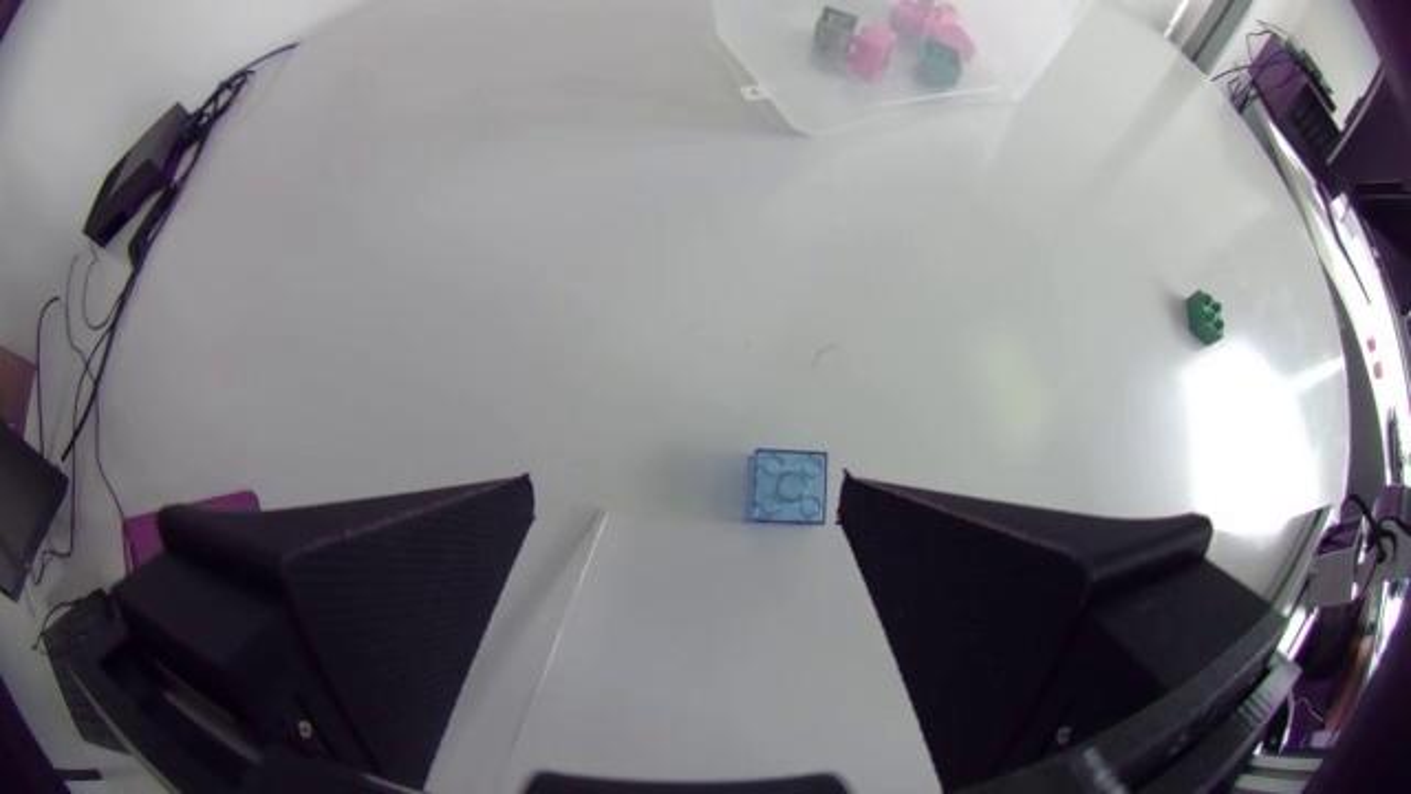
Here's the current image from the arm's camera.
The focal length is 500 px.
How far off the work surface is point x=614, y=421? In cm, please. 0.0
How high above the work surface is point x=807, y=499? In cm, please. 2.1
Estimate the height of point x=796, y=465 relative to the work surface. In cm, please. 2.1
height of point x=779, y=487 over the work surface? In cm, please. 2.1
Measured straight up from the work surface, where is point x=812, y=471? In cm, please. 2.2
